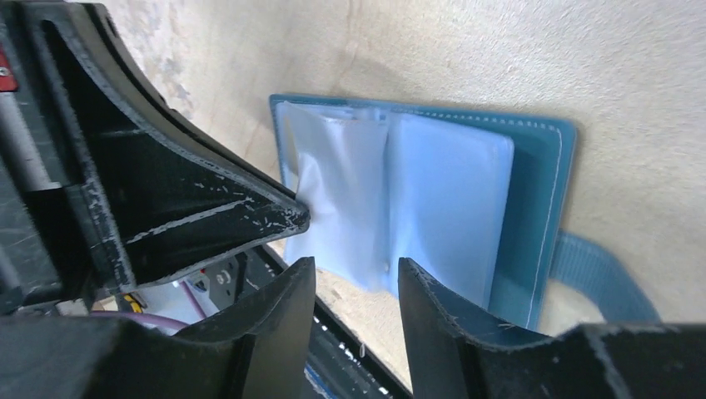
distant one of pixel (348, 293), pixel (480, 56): Pixel (348, 293)
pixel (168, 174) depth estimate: 13.6 centimeters
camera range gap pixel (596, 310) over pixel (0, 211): 3.3 centimeters
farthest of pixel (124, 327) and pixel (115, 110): Pixel (115, 110)
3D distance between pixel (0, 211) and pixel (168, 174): 4.7 centimeters
